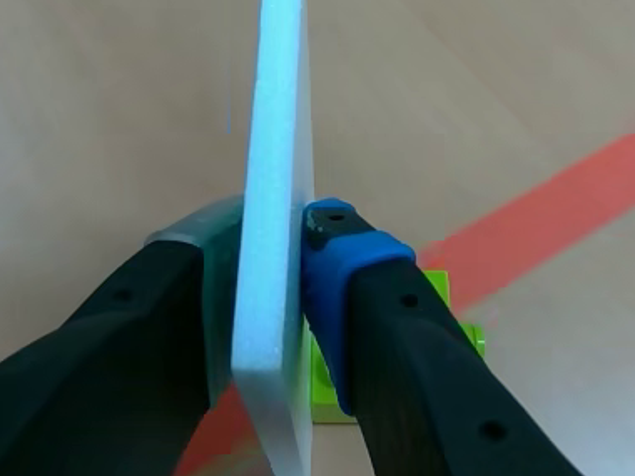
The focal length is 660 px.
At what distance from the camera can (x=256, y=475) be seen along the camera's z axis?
0.506 ft

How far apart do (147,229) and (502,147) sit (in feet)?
0.352

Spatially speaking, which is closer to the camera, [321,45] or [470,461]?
[470,461]

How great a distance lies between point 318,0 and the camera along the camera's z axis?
0.227 meters

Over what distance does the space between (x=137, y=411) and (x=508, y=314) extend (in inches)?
4.35

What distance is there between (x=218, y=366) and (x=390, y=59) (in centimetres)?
13.3

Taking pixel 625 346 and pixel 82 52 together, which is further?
pixel 82 52

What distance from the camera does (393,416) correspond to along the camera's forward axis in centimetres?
8.1

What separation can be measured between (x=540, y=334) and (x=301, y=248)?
85 millimetres

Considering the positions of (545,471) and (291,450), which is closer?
(545,471)

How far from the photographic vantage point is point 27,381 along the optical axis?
0.073 meters

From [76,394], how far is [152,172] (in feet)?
0.415

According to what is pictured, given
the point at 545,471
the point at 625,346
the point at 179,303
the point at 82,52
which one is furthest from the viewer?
the point at 82,52

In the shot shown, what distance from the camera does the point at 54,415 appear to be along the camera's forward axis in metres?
0.071

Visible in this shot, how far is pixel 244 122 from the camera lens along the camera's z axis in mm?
202

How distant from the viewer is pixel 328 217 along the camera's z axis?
11.6 cm

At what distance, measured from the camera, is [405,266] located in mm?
99

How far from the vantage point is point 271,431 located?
0.344ft

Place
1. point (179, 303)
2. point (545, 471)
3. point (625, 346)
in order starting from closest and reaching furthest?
point (545, 471), point (179, 303), point (625, 346)

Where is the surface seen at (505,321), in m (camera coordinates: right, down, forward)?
(0.049, 0.022, 0.170)

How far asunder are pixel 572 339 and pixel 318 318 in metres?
0.090

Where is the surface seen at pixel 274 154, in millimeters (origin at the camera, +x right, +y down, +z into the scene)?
(-6, -13, 99)

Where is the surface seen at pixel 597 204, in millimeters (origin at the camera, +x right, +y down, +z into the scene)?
(82, -10, 187)
